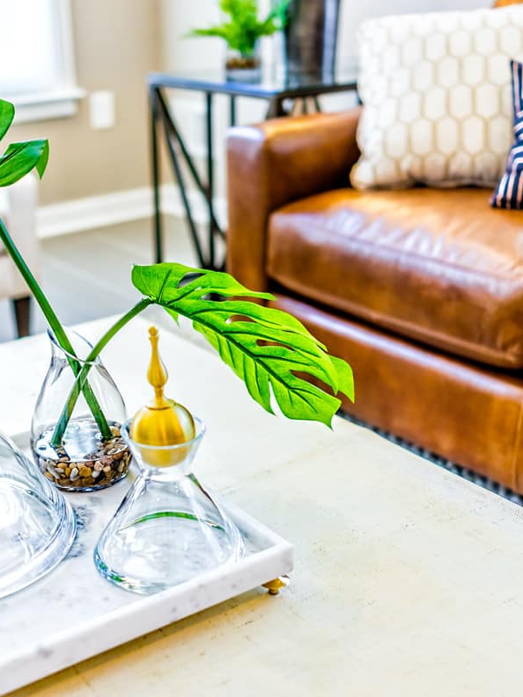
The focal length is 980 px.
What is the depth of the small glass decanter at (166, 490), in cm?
79.9
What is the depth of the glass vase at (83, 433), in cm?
93.5
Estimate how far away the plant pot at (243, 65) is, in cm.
241.2
